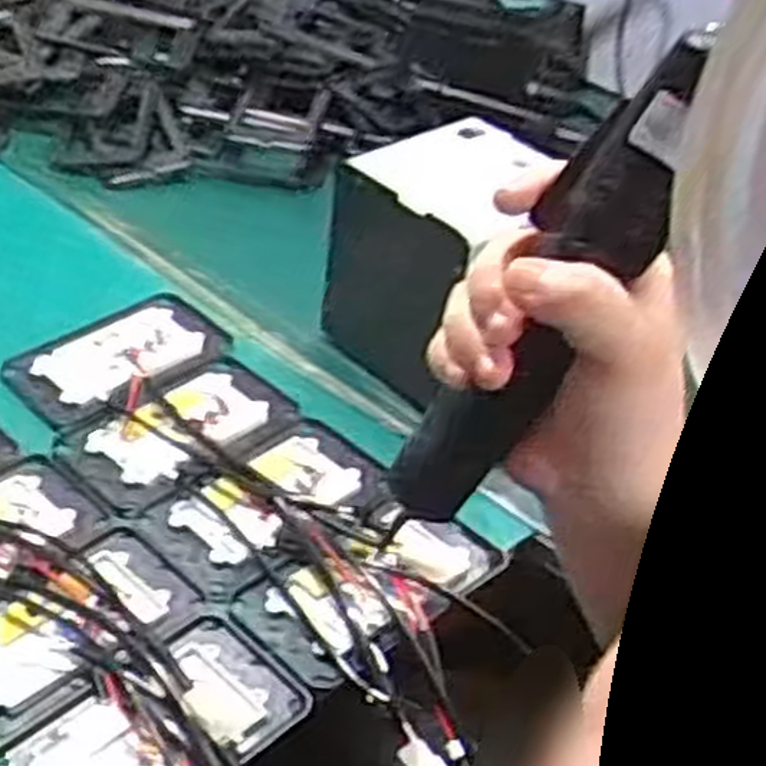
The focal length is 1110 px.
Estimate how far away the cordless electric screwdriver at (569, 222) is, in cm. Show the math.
Edge pixels: (715, 36), (389, 486)
True size parallel to the image plane: about 19.8 cm
Size in pixels = sqrt((715 - 389)^2 + (486 - 36)^2) = 556 px
Distance = focal length * true size / size in pixels = 1110 * 19.8 / 556 = 39.5 cm
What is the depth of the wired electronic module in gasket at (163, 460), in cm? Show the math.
Edge pixels: (86, 482), (272, 386)
True size parallel to the image plane: about 13.9 cm
Size in pixels = sqrt((272 - 86)^2 + (482 - 386)^2) = 209 px
Distance = focal length * true size / size in pixels = 1110 * 13.9 / 209 = 73.8 cm
